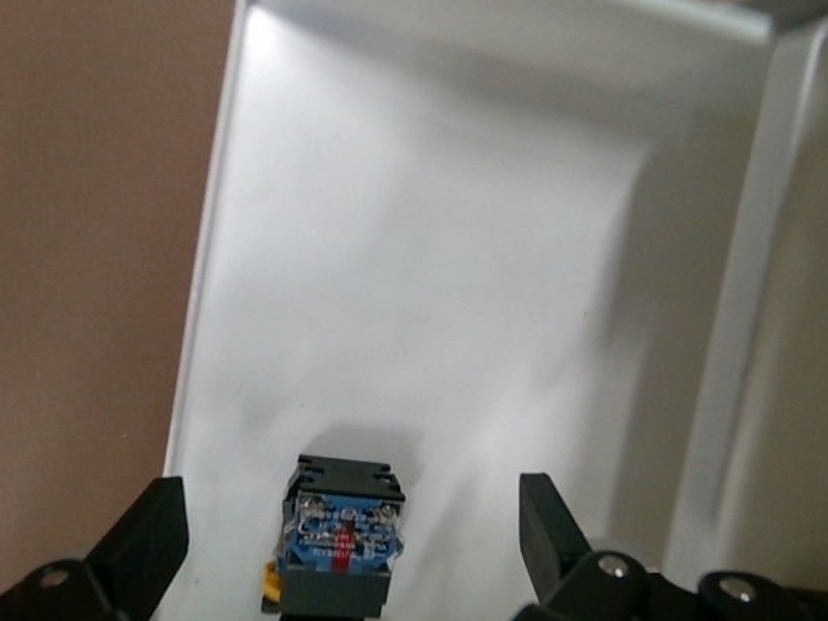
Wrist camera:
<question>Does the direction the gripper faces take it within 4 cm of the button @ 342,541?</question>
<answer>Yes.</answer>
